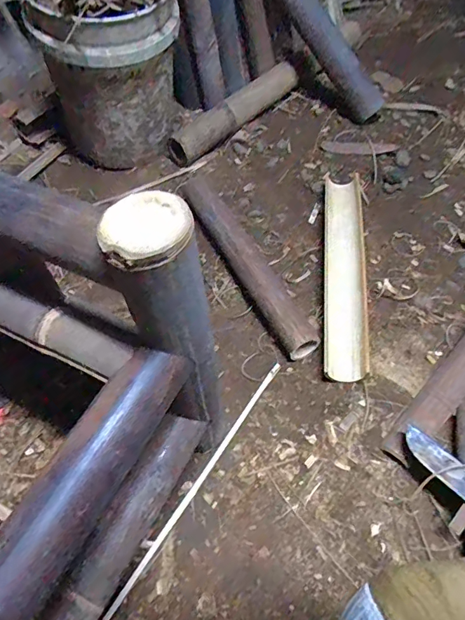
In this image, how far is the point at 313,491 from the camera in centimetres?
66.5

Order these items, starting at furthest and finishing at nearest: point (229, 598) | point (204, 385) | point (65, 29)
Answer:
1. point (65, 29)
2. point (229, 598)
3. point (204, 385)

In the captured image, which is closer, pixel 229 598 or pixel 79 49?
pixel 229 598

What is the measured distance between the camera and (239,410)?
75.9cm

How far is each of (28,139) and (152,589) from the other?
106.9 cm

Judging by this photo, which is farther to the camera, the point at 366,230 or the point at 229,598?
the point at 366,230

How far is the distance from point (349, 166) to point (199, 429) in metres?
0.723

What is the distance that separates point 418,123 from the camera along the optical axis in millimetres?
1137

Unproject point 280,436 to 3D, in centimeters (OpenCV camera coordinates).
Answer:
(7.7, 20.4, 72.3)

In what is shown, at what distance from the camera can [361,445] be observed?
69.9 cm

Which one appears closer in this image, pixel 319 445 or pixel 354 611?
pixel 354 611

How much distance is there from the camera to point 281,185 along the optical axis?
3.445ft

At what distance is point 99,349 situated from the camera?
438 millimetres

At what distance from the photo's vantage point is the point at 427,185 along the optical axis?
3.312 feet

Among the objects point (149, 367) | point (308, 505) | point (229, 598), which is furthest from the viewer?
point (308, 505)

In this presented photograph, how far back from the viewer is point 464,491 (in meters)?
0.597

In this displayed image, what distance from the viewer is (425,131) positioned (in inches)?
44.62

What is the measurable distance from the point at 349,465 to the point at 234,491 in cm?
17.9

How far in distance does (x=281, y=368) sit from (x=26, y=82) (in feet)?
3.640

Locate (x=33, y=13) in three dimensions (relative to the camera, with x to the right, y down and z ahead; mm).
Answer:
(-361, -540, 816)

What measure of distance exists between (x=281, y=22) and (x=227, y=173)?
414 millimetres

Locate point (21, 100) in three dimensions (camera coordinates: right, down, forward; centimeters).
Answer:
(-59.4, -59.2, 126.4)

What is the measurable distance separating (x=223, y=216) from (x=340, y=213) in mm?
235
